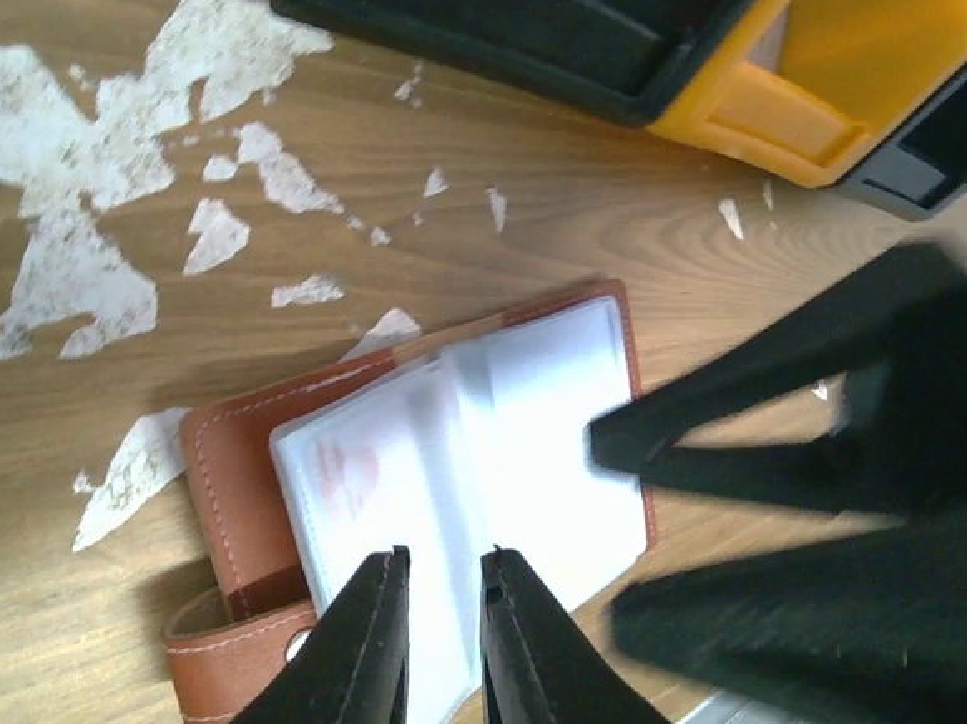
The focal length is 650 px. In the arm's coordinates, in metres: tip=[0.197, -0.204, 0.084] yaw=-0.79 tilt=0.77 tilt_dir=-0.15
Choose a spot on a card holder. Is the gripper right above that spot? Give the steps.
Card holder: pixel (230, 641)
Where the gripper would land: (288, 519)
Offset right in the image ≈ -0.012 m
Offset up in the image ≈ -0.025 m
Image right, in the arm's axes = (cos(yaw), sin(yaw)) = (cos(-0.79), sin(-0.79)) = (0.704, -0.710)
Image up, in the arm's axes = (-sin(yaw), cos(yaw)) = (0.710, 0.704)
Move = offset right · image right + offset up · image up = -0.012 · (0.704, -0.710) + (-0.025) · (0.710, 0.704) = (-0.026, -0.009) m
New position = tip + move = (0.197, -0.204) + (-0.026, -0.009) = (0.171, -0.213) m
Distance to move = √((-0.026)² + (-0.009)²) = 0.028 m
Lined up (within 0.02 m)? 0.028 ≥ 0.02, so no
